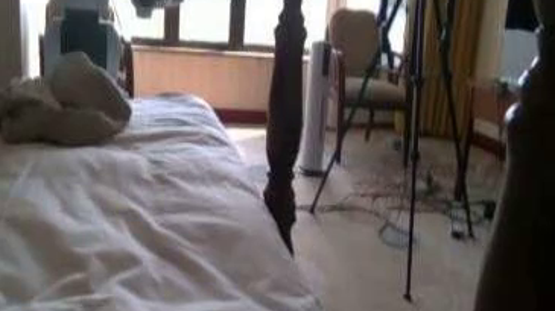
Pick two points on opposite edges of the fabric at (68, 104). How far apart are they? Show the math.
Real size ≈ 28.9 cm
Edge pixels: (3, 136), (114, 83)
Apparent size = √((114 − 3)² + (136 − 83)²) = 123 px
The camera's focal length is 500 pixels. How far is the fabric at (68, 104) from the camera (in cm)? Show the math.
Distance = focal length × real size ÷ apparent size = 500 × 28.9 ÷ 123 = 117.5 cm
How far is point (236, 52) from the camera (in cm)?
451.8
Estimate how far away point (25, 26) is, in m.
3.319
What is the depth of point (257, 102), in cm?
454.8
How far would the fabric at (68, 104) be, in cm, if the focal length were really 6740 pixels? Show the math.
Distance = focal length × real size ÷ apparent size = 6740 × 28.9 ÷ 123 = 1583.6 cm
